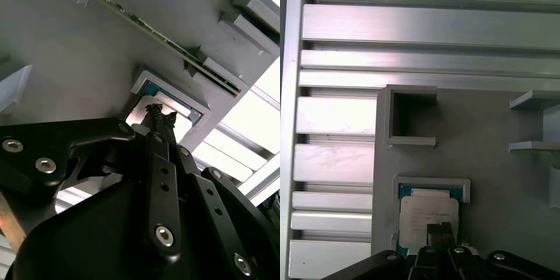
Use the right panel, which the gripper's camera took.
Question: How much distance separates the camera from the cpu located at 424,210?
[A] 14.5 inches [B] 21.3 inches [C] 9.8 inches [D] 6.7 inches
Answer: [D] 6.7 inches

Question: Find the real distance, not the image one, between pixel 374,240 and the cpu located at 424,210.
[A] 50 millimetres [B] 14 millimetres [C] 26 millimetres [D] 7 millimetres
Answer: [A] 50 millimetres

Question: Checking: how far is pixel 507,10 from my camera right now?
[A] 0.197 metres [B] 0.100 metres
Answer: [A] 0.197 metres

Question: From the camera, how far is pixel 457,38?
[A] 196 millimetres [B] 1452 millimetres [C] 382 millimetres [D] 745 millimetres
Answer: [A] 196 millimetres

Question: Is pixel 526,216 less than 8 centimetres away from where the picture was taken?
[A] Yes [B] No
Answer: [B] No

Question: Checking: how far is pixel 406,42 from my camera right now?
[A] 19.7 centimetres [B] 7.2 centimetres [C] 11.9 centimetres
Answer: [A] 19.7 centimetres

